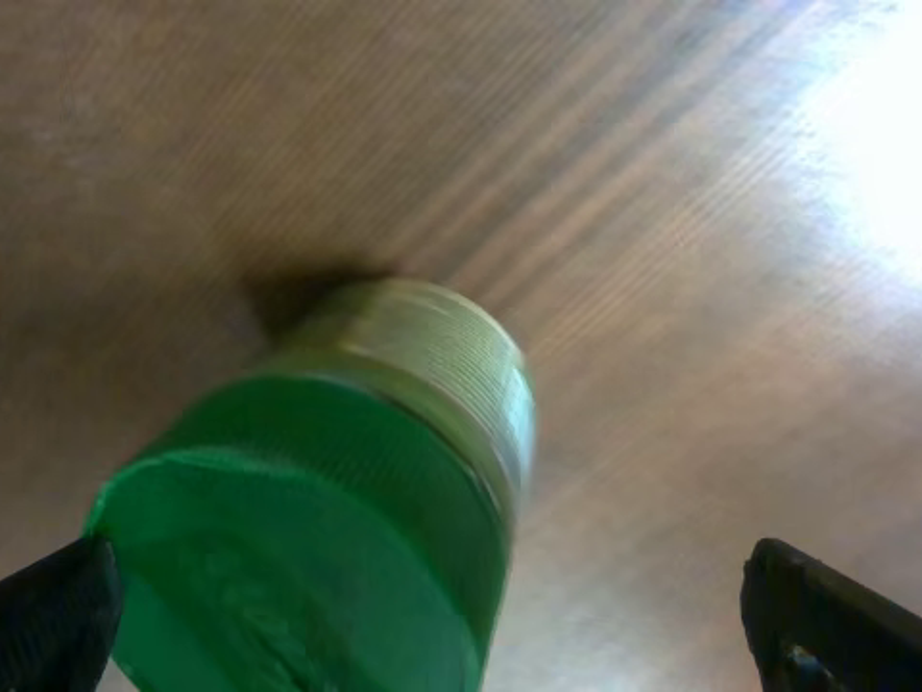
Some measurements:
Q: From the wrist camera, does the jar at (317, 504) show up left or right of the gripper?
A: Left, that's it.
